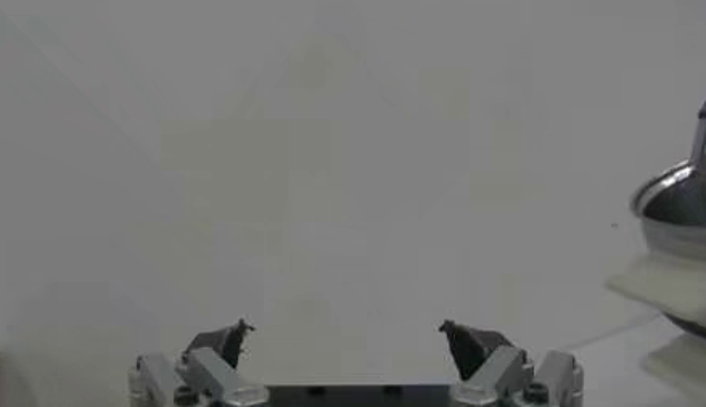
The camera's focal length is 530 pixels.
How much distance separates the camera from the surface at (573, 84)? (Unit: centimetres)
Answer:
The camera is 65.0 cm from the surface at (573, 84).
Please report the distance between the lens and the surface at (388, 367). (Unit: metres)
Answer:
Maybe 0.669 m.
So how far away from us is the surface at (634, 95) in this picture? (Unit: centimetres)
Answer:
I'd say 65.9 cm.
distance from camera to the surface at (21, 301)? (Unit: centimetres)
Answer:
The depth is 60.9 cm.
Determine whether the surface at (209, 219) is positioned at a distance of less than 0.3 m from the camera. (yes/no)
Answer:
No
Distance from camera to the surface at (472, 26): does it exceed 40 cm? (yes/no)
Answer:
Yes
